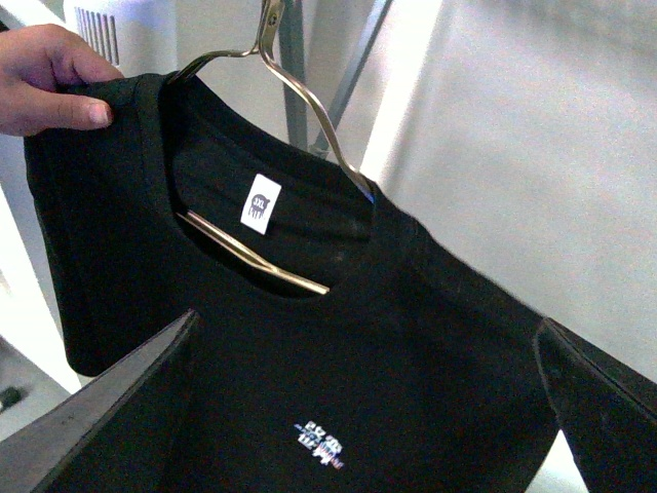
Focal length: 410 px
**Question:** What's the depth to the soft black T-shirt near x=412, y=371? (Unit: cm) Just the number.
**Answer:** 23.4

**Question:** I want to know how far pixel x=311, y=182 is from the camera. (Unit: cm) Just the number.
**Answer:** 23.6

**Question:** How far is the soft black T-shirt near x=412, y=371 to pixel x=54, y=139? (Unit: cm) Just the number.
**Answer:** 30.6

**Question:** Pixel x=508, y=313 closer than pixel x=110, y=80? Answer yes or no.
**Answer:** Yes

